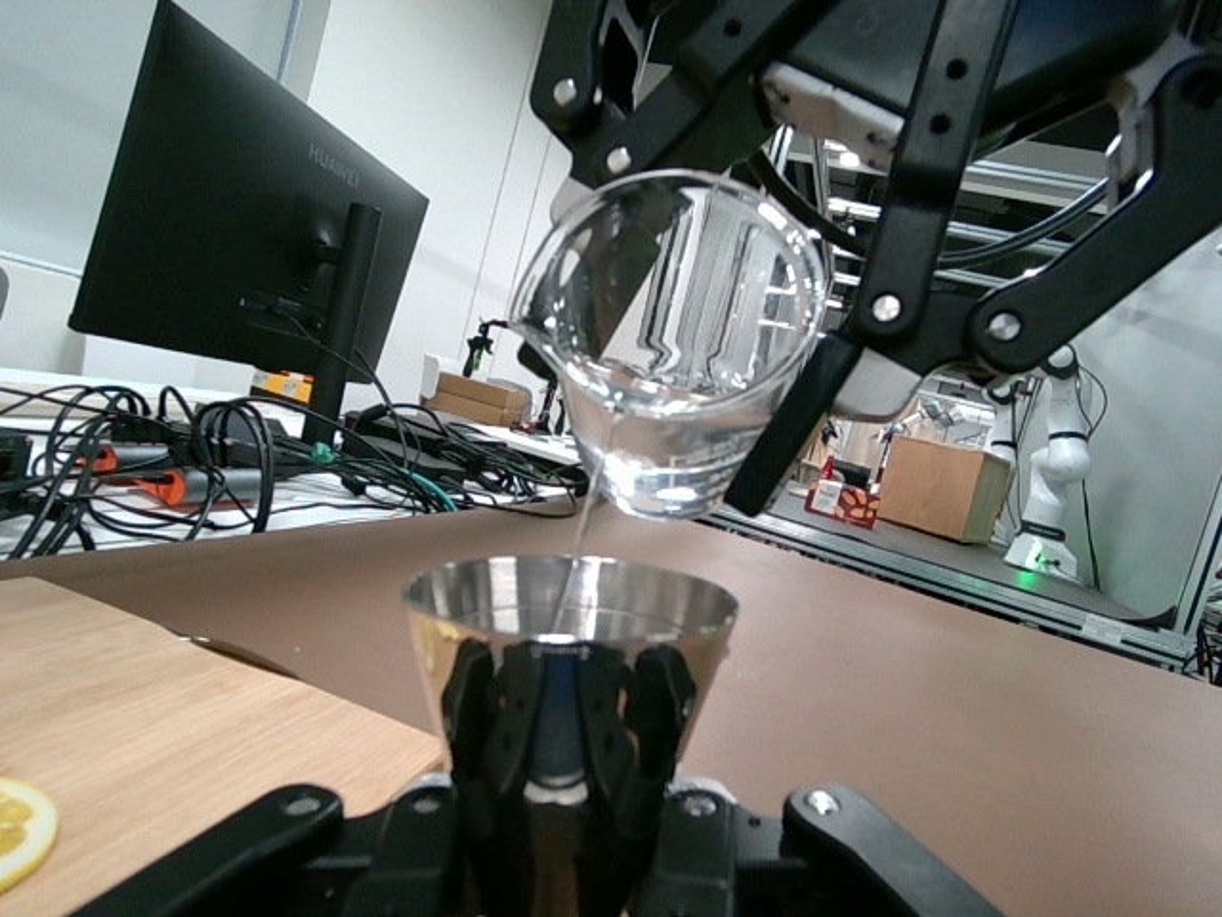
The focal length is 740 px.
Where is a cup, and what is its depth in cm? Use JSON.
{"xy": [669, 300], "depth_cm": 18.9}
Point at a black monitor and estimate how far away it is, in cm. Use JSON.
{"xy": [256, 237], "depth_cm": 84.4}
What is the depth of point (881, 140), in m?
0.164
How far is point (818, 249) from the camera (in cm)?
17.0
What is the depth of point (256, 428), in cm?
64.8
